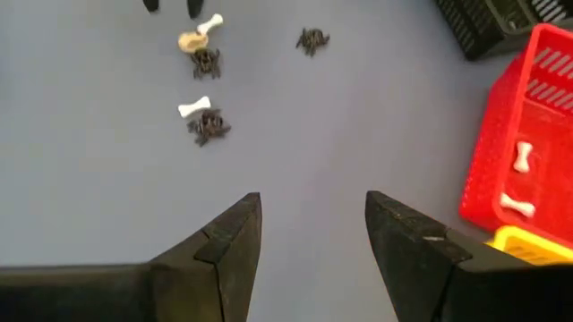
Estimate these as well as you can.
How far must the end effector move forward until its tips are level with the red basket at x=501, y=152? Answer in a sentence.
For the fingertips to be even with the red basket at x=501, y=152, the arm must advance 0.074 metres.
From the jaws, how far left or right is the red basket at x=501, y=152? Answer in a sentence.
The left/right gap between the gripper fingers and the red basket at x=501, y=152 measures 0.123 metres to the right.
